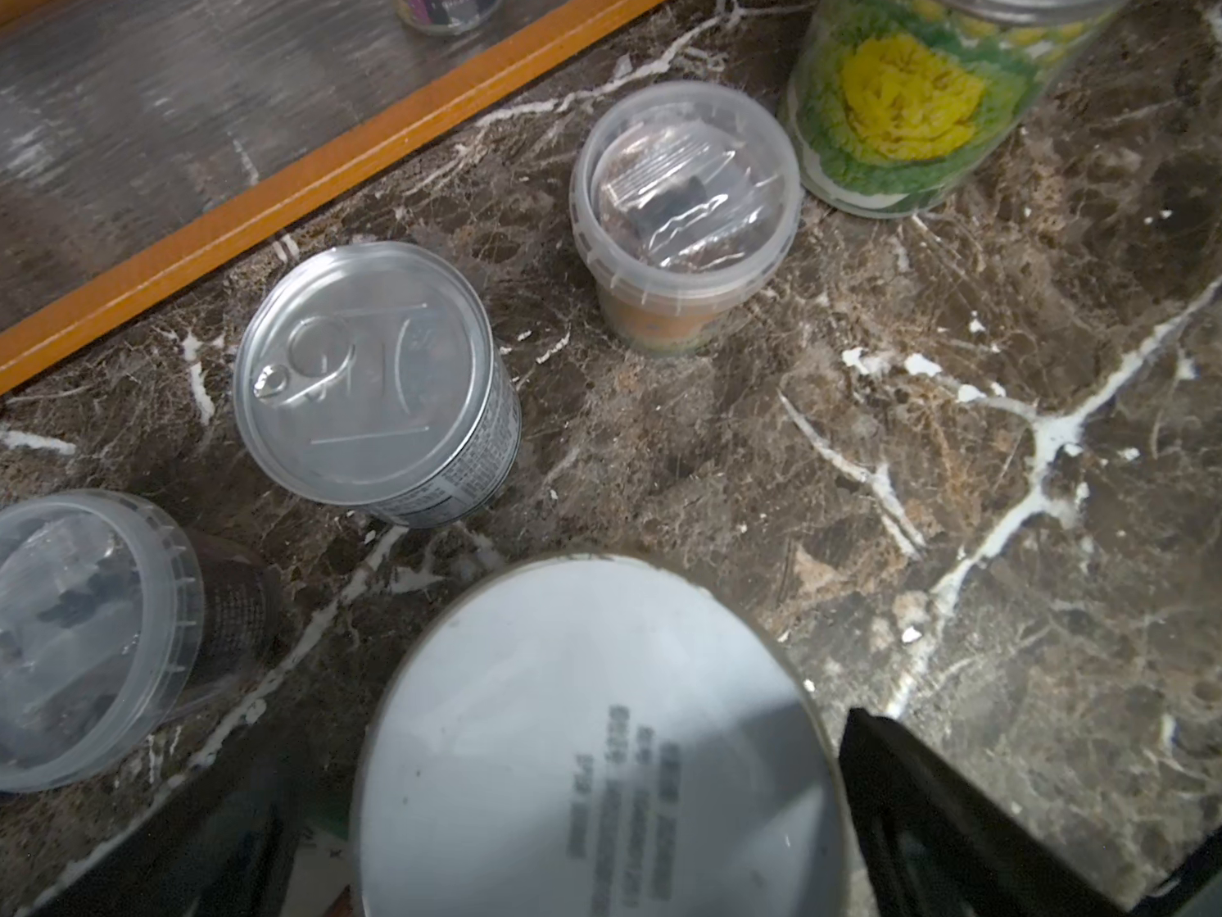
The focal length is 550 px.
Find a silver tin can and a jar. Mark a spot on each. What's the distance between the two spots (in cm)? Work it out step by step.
Silver tin can: pixel (375, 397), depth ≈ 15.8 cm
Jar: pixel (943, 35), depth ≈ 15.8 cm
Difference in the image plane ≈ 19.0 cm
Depth difference = 15.8 − 15.8 = 0.0 cm
Distance = √(difference in the image plane² + depth difference²) = √(19.0² + 0.0²) = 19.0 cm
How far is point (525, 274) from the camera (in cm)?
23.0
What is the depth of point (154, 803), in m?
0.186
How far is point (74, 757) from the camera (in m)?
0.131
